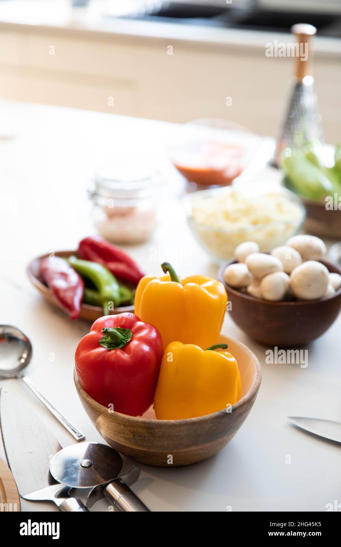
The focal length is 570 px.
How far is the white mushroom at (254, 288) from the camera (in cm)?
93.6
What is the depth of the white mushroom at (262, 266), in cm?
90.9
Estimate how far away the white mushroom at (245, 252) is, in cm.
99.2
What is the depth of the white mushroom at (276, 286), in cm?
90.0
